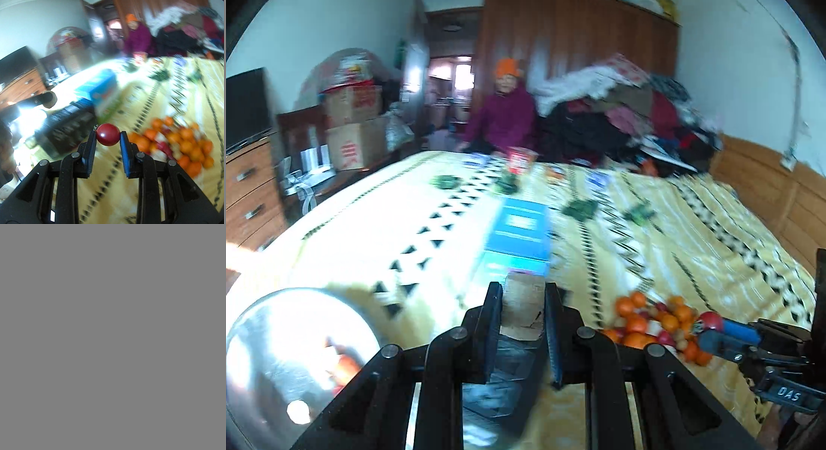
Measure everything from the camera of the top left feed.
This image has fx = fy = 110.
Which sits in front relative to the camera, the dark box at (68,127) or the small round red fruit at (107,134)? The small round red fruit
Edge to edge, how wide is the small round red fruit at (107,134)? Don't use digits. Twenty-six millimetres
